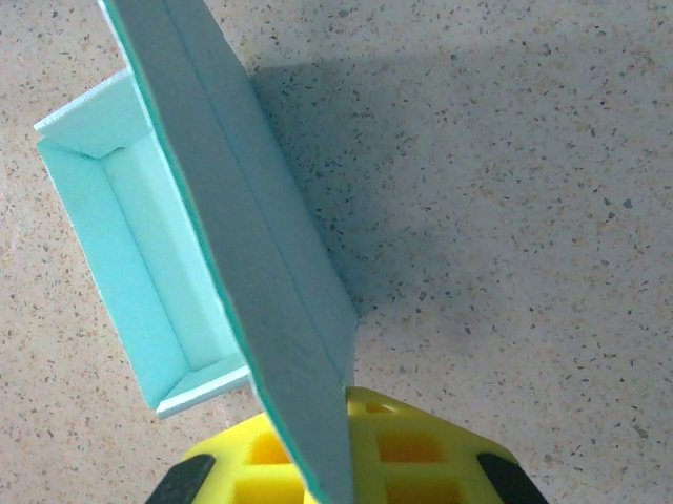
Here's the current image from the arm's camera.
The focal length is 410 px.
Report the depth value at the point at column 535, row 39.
About 199 millimeters.

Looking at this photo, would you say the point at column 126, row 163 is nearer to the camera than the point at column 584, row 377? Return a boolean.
False

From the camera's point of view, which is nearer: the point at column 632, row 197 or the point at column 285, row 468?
The point at column 285, row 468.

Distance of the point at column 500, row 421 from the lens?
About 206 millimeters.

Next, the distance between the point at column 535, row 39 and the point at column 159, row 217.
About 216 millimeters.

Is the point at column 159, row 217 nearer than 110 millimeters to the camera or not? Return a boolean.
False

